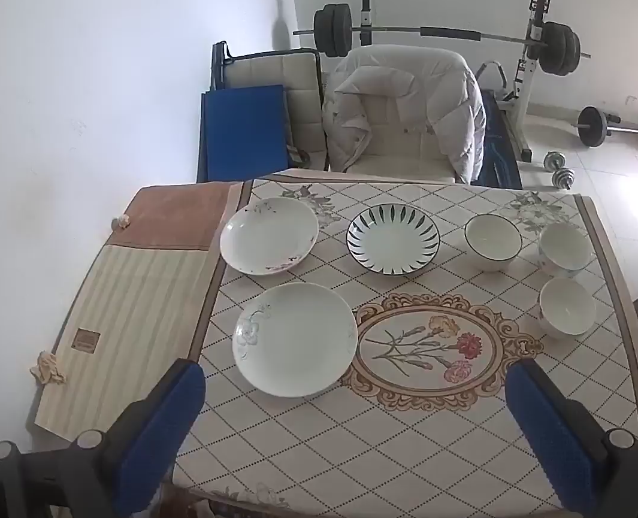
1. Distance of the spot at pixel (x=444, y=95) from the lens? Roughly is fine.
Its depth is about 43 inches.
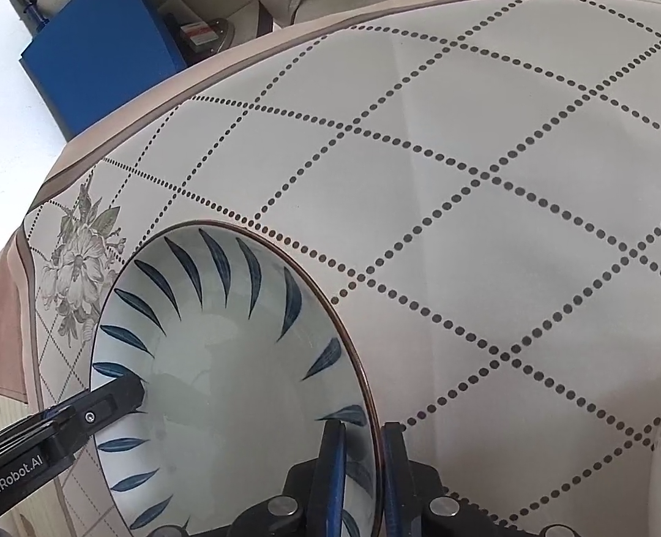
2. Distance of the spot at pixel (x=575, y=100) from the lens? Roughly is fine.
Its depth is about 5 inches.
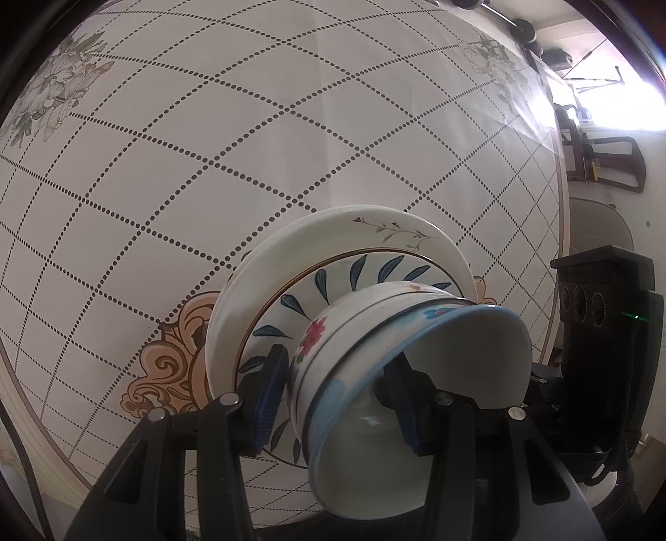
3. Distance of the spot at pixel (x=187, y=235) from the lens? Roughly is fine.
Its depth is about 6 inches.
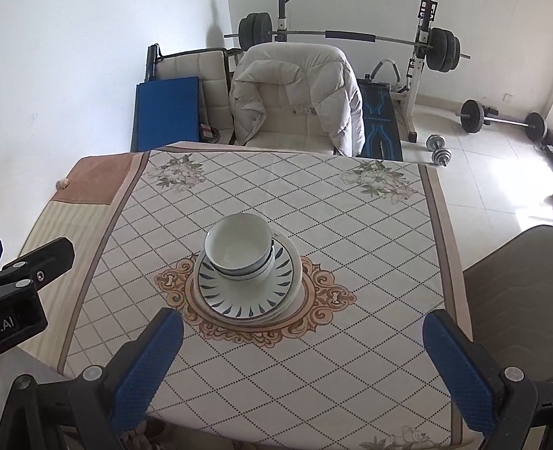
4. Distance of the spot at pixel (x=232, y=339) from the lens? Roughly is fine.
Its depth is about 20 inches.
